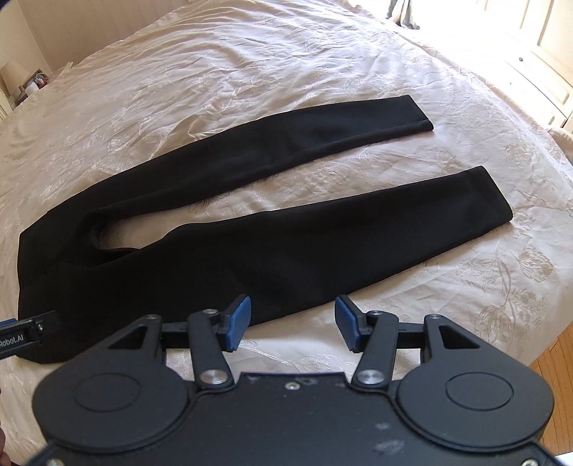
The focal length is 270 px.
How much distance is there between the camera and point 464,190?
1.034ft

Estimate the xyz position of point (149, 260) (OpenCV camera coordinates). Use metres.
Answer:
(-0.189, 0.031, 0.313)

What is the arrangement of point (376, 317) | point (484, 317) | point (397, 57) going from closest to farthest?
point (376, 317)
point (484, 317)
point (397, 57)

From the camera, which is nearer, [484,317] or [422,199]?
[484,317]

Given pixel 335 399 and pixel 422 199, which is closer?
pixel 335 399

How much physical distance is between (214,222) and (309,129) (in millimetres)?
205

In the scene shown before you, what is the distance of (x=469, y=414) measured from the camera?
0.04m

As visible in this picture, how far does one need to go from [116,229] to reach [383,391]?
0.42m

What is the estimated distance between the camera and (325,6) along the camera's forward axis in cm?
73.5

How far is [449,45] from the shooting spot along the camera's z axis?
1.38m

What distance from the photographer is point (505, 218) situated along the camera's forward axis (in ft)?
0.93

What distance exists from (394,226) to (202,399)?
0.30 meters

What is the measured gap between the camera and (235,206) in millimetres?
349

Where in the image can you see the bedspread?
(465, 280)

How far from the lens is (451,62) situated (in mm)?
523

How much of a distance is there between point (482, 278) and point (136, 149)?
0.59m

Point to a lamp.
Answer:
(13, 73)

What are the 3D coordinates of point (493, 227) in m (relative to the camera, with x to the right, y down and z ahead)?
(0.266, -0.012, 0.285)

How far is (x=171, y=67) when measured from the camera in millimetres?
576
